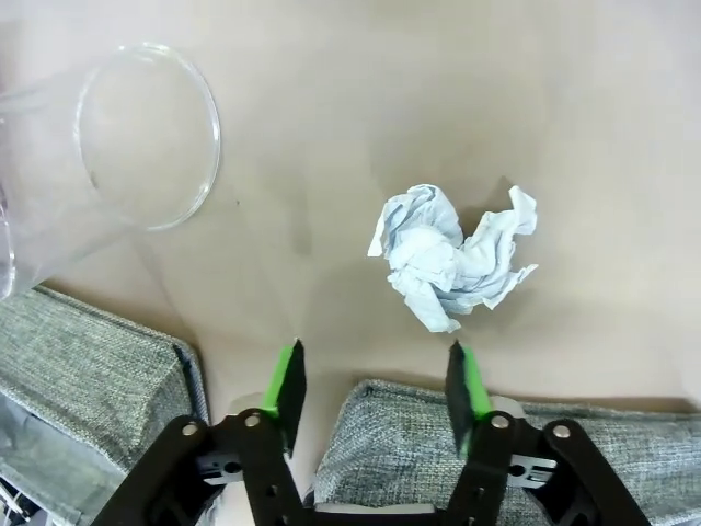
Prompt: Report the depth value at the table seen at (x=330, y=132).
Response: 14.9cm

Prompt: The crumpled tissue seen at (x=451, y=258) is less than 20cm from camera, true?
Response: yes

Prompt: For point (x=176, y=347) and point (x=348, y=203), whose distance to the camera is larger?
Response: point (x=176, y=347)

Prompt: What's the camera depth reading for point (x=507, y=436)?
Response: 9.3cm

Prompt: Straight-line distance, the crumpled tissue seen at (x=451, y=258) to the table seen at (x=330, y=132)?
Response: 6.8cm

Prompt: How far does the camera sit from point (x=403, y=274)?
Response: 15.3cm

